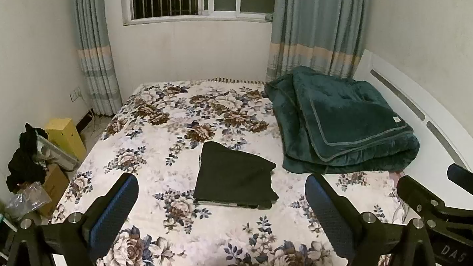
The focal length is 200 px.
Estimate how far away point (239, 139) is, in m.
1.093
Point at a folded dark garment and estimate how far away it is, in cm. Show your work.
Pixel: (236, 176)
Edge pixels: (198, 171), (271, 184)
Span in the image = √((271 - 198)² + (184 - 171)²) = 74 px
Real span ≈ 29.1 cm
Depth = focal length · real span / span in the image = 200 · 29.1 / 74 = 78.6 cm
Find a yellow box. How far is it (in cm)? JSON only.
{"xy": [64, 133], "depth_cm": 131.3}
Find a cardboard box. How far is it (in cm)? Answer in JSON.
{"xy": [53, 181], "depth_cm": 107.6}
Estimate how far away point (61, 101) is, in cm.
157.0
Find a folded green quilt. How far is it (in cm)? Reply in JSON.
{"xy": [345, 125], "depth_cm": 80.0}
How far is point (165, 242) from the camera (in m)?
0.602
